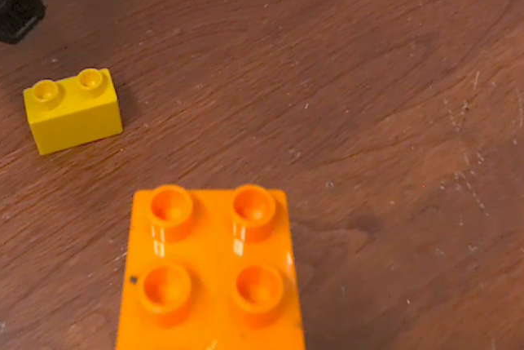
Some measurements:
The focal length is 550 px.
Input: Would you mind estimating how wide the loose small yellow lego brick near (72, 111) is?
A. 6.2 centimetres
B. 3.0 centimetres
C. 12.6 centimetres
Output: B
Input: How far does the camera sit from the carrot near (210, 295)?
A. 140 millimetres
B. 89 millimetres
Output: B
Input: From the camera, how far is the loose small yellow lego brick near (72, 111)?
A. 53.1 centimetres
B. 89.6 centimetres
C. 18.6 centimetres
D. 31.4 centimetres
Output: C
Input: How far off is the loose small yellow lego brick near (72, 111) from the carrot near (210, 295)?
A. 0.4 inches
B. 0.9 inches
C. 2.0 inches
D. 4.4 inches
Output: D
